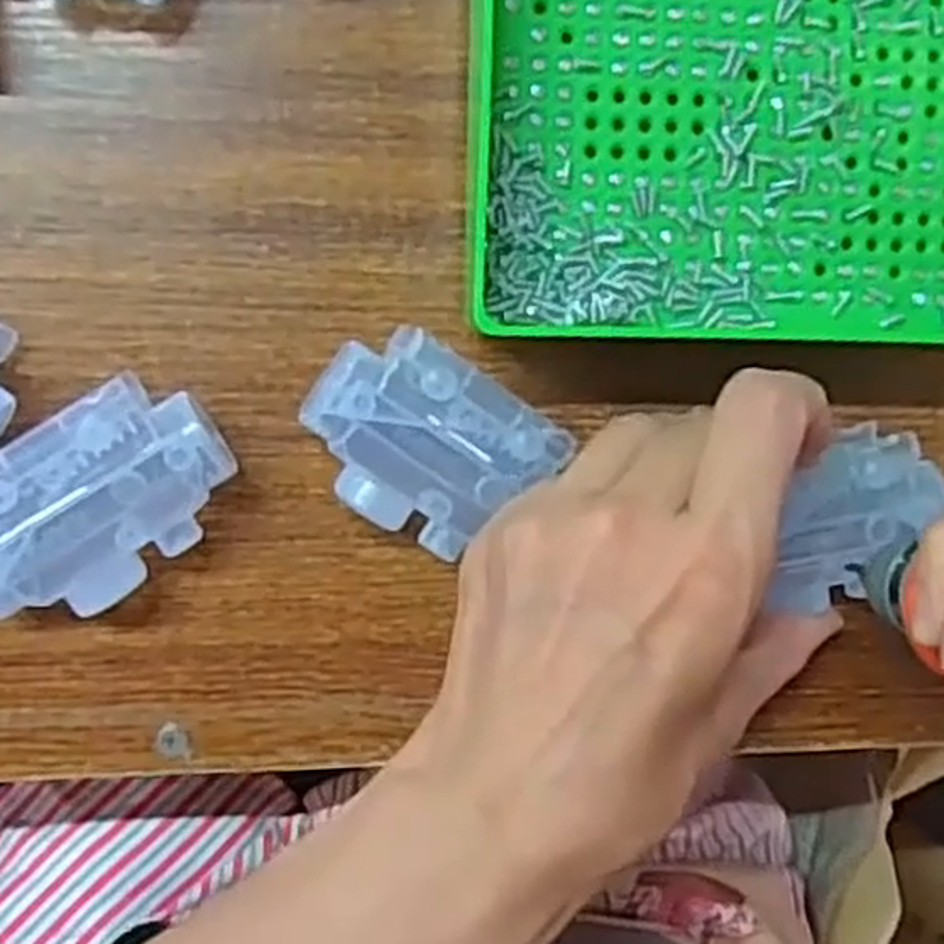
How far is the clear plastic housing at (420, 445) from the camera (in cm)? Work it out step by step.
Edges: (336, 354), (527, 490)
Physical size ≈ 6.0 cm
Apparent size = √((527 − 336)² + (490 − 354)²) = 234 px
Focal length ≈ 1170 px
Distance = focal length × physical size / apparent size = 1170 × 6.0 / 234 = 30.0 cm
